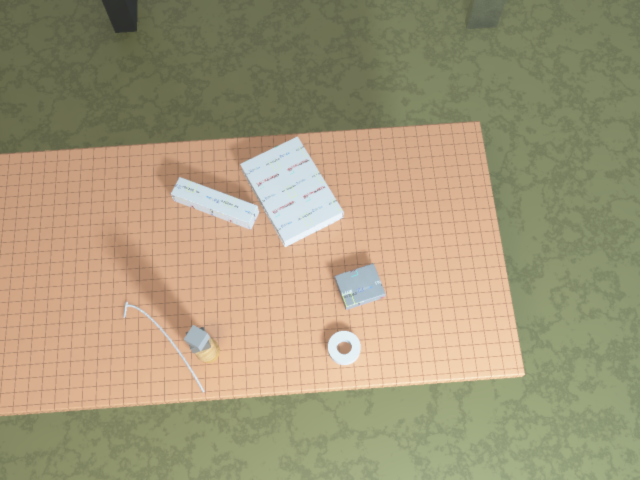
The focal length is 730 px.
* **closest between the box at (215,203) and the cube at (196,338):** cube
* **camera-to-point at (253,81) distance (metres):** 2.82
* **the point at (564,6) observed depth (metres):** 2.94
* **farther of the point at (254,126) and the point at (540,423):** point at (254,126)
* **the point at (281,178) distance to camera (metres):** 1.66
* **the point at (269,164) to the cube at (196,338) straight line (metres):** 0.47
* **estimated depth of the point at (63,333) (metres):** 1.56
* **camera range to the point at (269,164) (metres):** 1.67
